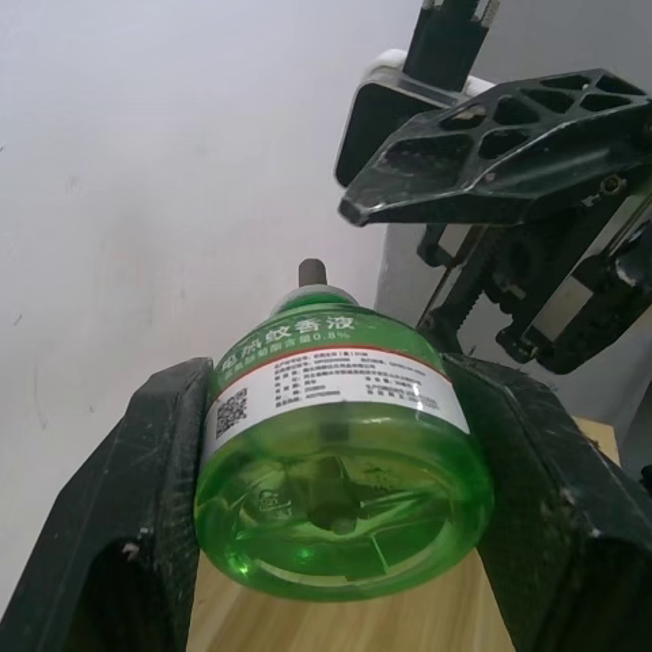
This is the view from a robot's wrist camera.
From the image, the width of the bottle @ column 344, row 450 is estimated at 1.8 inches.
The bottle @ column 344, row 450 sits 2.6 inches from the camera.
